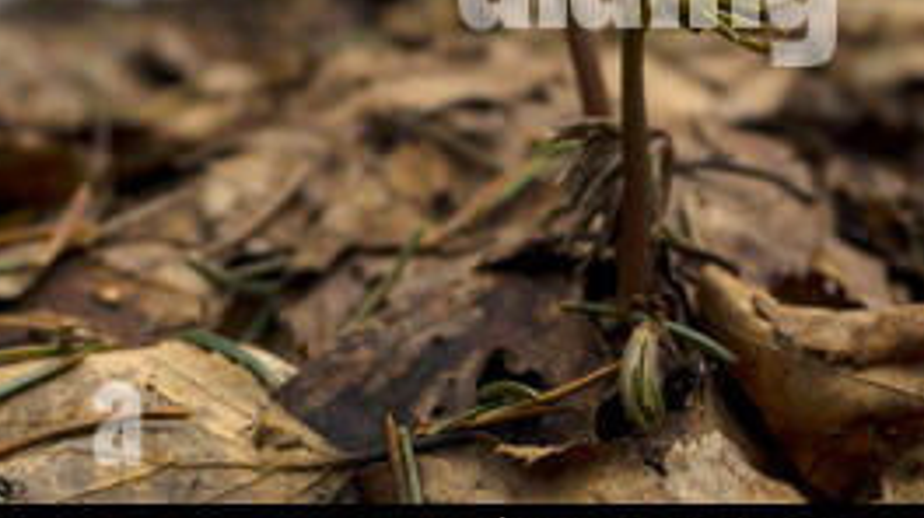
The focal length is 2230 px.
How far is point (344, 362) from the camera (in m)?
0.318
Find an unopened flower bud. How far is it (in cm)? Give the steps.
Position in the image: (642, 379)
Edge pixels: (642, 323), (645, 428)
Apparent span = √((645 − 642)² + (428 − 323)²) = 105 px
Actual span ≈ 1.4 cm
Depth = focal length × actual span ÷ apparent span = 2230 × 1.4 ÷ 105 = 29.7 cm
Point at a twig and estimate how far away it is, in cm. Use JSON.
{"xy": [61, 435], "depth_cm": 30.3}
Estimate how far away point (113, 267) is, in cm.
36.1
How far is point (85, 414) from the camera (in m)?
0.308
